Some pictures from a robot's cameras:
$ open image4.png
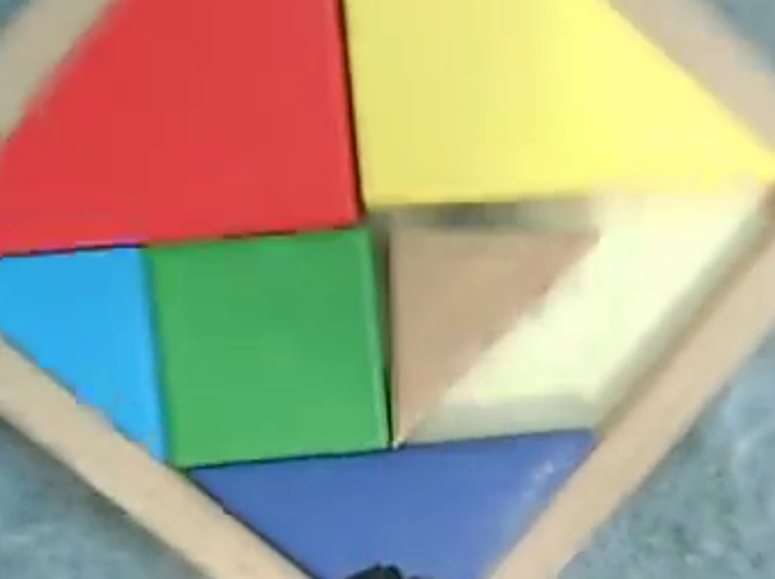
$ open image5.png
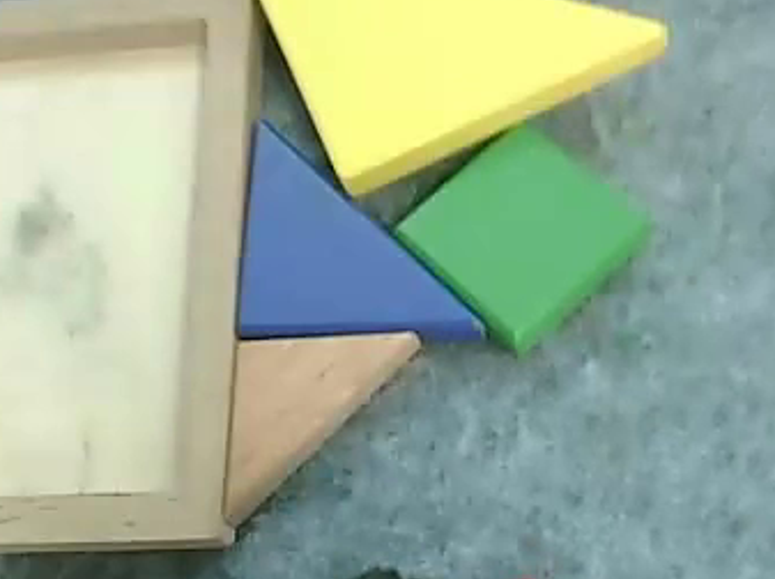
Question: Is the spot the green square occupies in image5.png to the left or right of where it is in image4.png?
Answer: right

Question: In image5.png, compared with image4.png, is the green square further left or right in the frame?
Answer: right

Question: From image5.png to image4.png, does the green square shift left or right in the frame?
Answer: left

